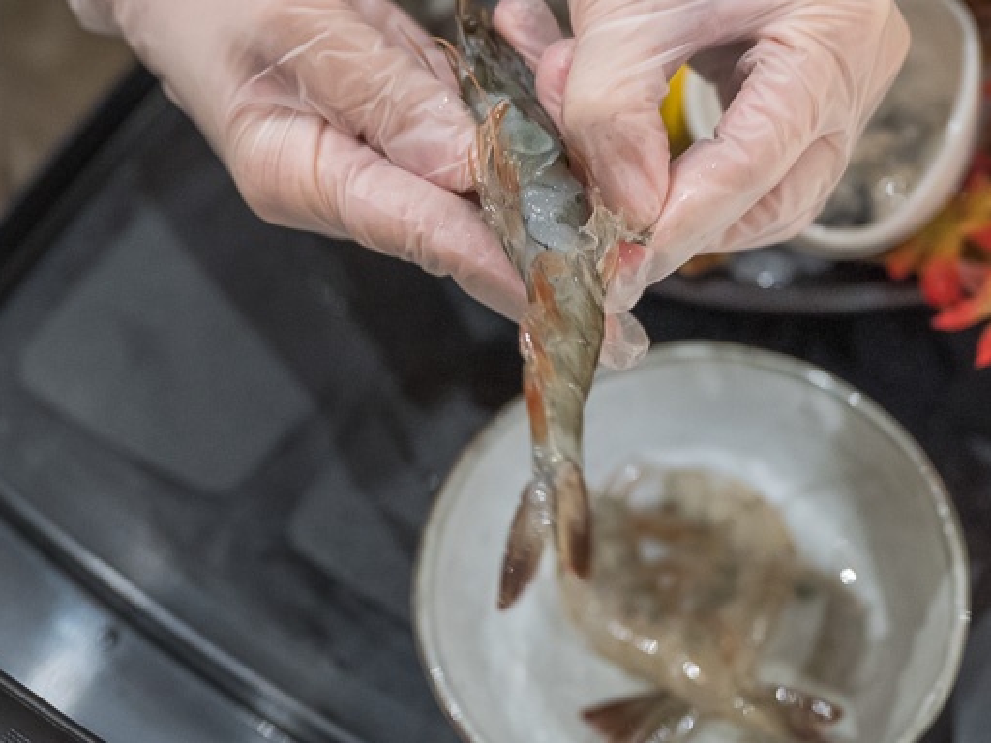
Operator: Which one's nearer, the raw shrimp seen at x=550, y=279 or the white ceramic bowl seen at x=831, y=529? Answer in a sentence.
Robot: In this photo, of the raw shrimp seen at x=550, y=279 and the white ceramic bowl seen at x=831, y=529, the one closer to the camera is the raw shrimp.
